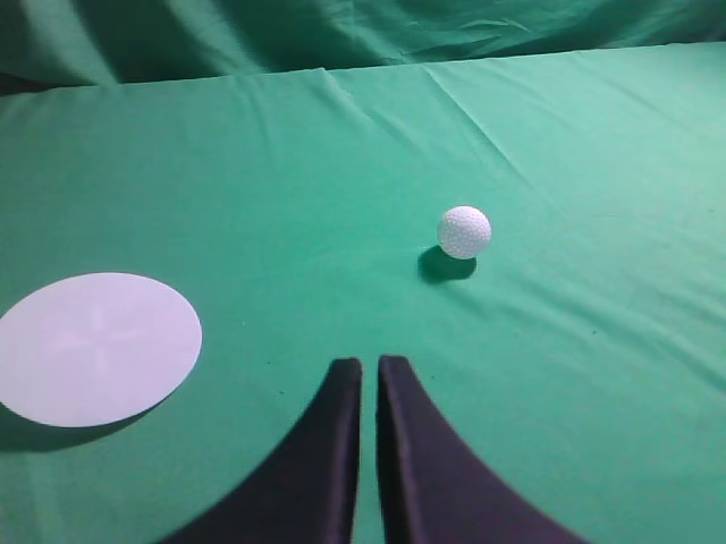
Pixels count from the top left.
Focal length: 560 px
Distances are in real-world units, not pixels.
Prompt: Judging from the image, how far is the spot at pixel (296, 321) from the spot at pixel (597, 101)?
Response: Around 48.4 cm.

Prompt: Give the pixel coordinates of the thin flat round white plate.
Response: (96, 348)

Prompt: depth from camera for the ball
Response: Maybe 39.3 cm.

